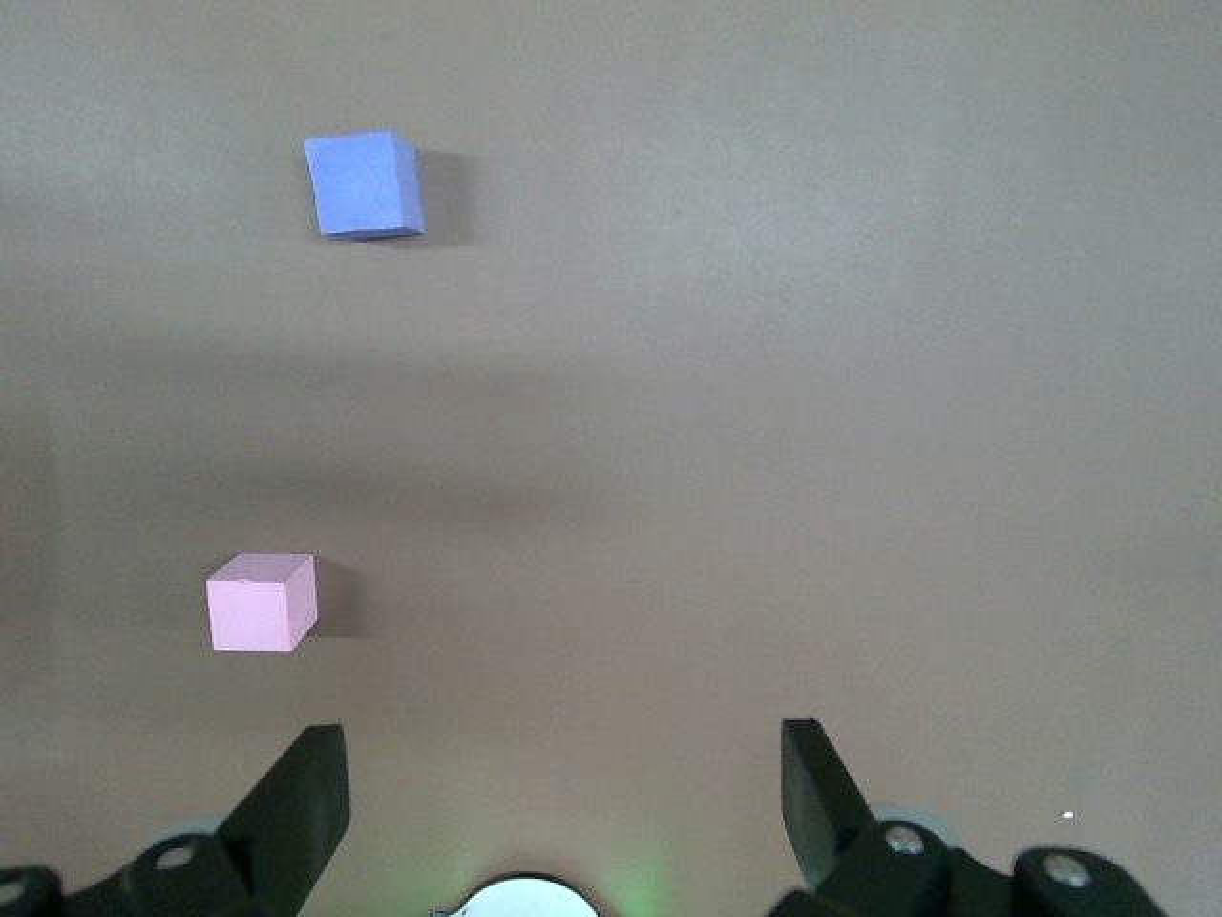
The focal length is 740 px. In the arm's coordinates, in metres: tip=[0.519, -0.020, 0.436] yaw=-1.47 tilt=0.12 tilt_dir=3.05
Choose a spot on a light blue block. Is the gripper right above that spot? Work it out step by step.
Light blue block: pixel (363, 172)
Where the gripper would land: (608, 409)
Gap right in the picture ≈ -0.159 m
Gap up in the picture ≈ 0.172 m
Picture right, in the arm's axes = (cos(yaw), sin(yaw)) = (cos(-1.47), sin(-1.47)) = (0.101, -0.995)
Picture up, in the arm's axes = (-sin(yaw), cos(yaw)) = (0.995, 0.101)
Move = gap right × picture right + gap up × picture up = -0.159 × (0.101, -0.995) + 0.172 × (0.995, 0.101) = (0.155, 0.176) m
Target = tip + move = (0.519, -0.020) + (0.155, 0.176) = (0.674, 0.156) m
Length of the move = √(0.155² + 0.176²) = 0.235 m
Lined up (within 0.02 m)? 0.235 ≥ 0.02, so no
